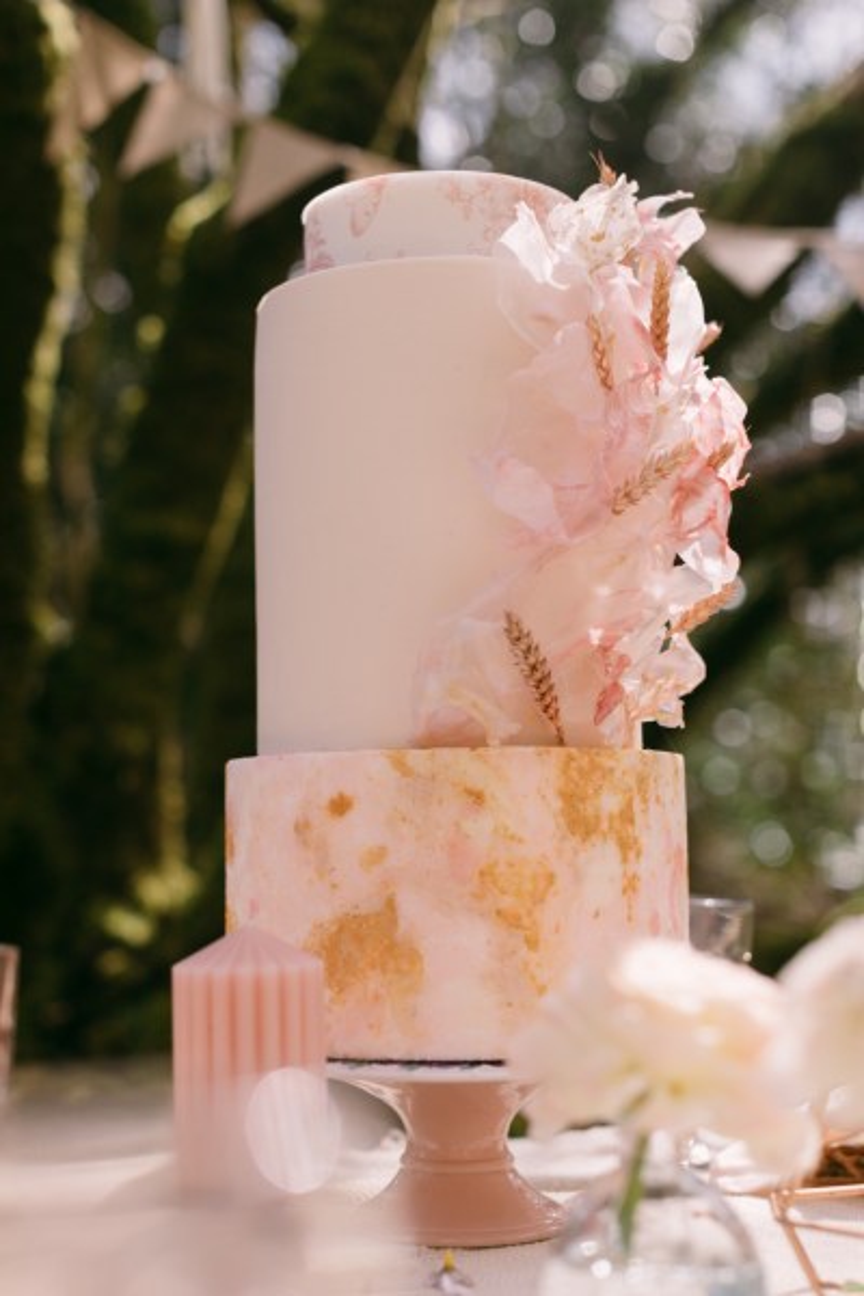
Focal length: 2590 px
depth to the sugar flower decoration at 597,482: 44.6 in
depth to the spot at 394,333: 46.3 in
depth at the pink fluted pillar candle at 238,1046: 39.5 in
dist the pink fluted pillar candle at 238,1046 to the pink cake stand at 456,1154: 8.5 in
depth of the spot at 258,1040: 39.5 in
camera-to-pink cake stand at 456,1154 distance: 46.6 in
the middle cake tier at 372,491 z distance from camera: 46.2 in
